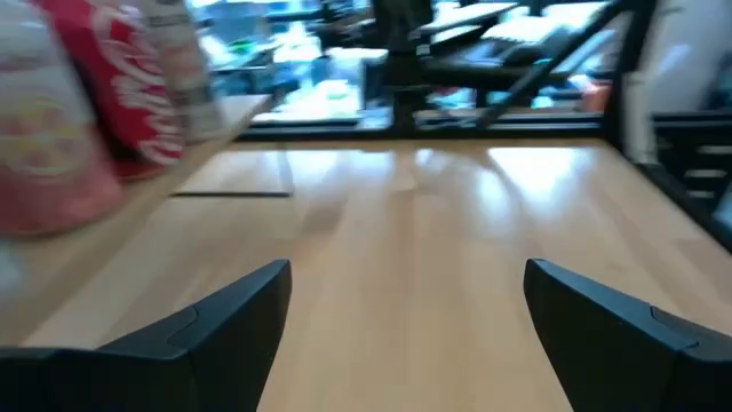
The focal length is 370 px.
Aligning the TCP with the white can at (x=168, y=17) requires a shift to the left.
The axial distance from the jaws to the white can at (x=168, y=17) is 0.217 meters.
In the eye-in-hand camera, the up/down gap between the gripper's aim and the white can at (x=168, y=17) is 0.098 meters up.
